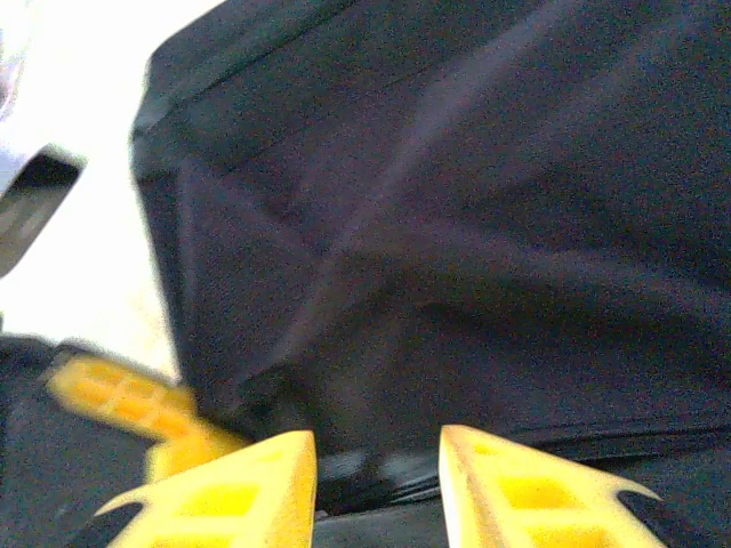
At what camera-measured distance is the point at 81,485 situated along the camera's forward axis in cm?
11.1

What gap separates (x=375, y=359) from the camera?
0.143m

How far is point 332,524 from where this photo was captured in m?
0.144

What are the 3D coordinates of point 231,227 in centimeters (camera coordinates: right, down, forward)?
(-5.2, -1.8, 16.9)

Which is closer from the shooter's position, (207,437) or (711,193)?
(711,193)

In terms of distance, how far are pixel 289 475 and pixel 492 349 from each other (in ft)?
0.266

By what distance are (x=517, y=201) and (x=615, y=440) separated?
2.79 inches

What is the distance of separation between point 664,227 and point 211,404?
15.2 centimetres

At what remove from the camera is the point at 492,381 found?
0.133 metres

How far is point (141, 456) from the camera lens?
0.116 m

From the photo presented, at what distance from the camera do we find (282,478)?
7.0cm

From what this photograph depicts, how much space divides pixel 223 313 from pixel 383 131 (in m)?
0.093

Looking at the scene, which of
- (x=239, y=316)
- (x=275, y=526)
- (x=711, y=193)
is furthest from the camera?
(x=239, y=316)

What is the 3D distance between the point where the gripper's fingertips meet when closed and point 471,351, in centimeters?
5.4

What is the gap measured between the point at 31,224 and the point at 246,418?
0.089 metres

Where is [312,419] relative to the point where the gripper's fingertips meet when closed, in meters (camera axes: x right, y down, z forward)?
(-0.021, 0.013, 0.059)

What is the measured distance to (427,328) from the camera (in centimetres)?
13.8

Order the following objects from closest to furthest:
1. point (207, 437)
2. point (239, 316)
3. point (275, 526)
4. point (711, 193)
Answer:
point (275, 526) < point (711, 193) < point (207, 437) < point (239, 316)

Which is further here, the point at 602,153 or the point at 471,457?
the point at 602,153

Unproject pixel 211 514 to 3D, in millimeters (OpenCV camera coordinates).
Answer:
(-26, 40, 73)

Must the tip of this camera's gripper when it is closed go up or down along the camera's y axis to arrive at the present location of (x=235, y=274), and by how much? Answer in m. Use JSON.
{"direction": "up", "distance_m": 0.037}

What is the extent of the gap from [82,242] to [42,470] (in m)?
0.247

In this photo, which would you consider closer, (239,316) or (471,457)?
(471,457)

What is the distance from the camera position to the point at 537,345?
130 millimetres

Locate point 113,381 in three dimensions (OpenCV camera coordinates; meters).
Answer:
(-0.081, 0.034, 0.141)

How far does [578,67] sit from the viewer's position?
0.408 feet

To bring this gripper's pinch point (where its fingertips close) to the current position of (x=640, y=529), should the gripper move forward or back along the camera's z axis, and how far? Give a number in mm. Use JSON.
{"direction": "back", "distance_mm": 38}
